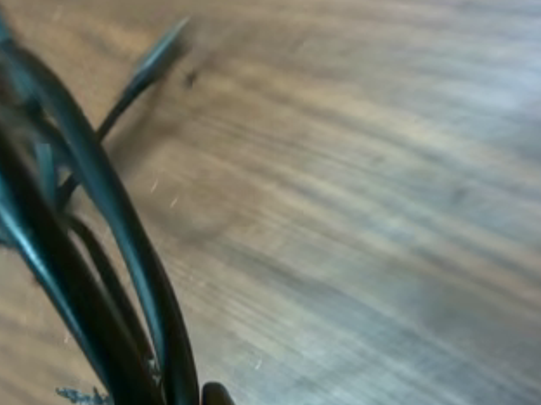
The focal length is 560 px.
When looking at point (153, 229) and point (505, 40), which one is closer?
point (505, 40)

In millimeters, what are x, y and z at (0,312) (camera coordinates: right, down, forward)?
(-156, 64, 306)

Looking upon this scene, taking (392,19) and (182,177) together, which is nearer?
(392,19)

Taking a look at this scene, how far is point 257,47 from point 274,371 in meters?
0.134

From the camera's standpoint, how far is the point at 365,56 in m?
0.213

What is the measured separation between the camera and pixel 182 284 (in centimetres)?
25.2

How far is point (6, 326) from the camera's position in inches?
11.98

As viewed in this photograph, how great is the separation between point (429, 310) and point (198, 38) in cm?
14.3

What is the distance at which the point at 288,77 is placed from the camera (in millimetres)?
225

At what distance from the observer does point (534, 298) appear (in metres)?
0.197

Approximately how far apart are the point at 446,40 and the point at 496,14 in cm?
1.6

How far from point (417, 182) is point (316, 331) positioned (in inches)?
2.75

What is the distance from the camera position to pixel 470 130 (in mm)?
201

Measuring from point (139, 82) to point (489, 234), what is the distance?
0.158 metres

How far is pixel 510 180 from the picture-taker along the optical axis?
7.76 inches

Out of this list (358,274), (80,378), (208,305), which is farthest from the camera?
(80,378)

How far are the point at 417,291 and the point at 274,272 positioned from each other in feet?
0.181

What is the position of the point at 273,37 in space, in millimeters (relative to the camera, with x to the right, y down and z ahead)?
(0, -66, 227)

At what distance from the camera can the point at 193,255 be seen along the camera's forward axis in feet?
0.817

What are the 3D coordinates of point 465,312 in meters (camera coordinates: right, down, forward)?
(0.066, 0.038, 0.205)

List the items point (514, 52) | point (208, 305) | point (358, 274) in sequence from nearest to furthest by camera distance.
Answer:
1. point (514, 52)
2. point (358, 274)
3. point (208, 305)

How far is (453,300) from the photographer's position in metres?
0.207

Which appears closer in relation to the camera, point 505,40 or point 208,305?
point 505,40
